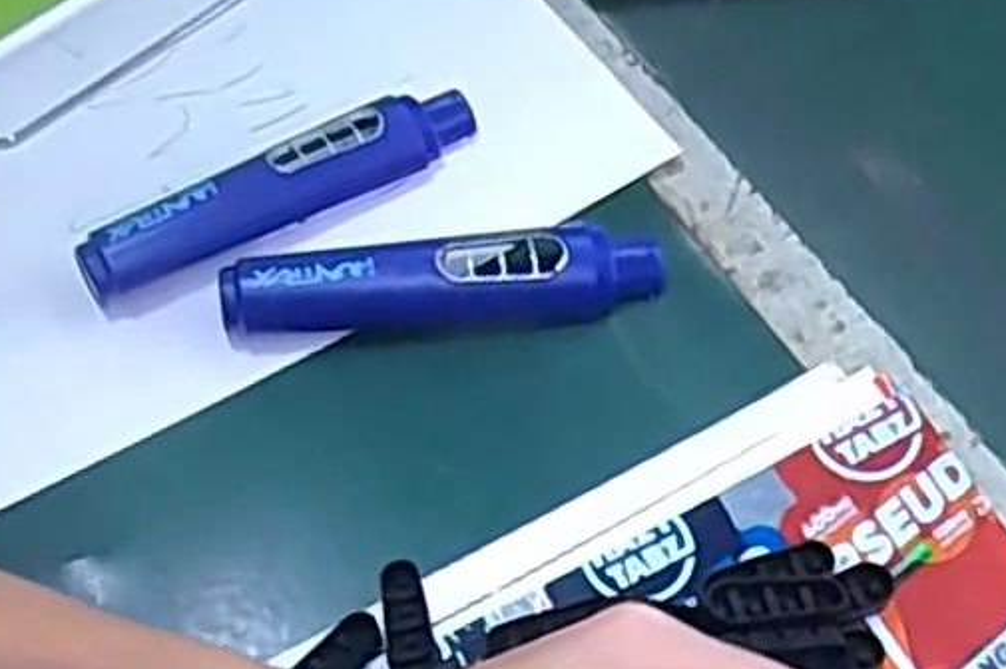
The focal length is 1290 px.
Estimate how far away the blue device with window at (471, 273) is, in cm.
50.4
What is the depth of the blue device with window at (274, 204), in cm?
52.4
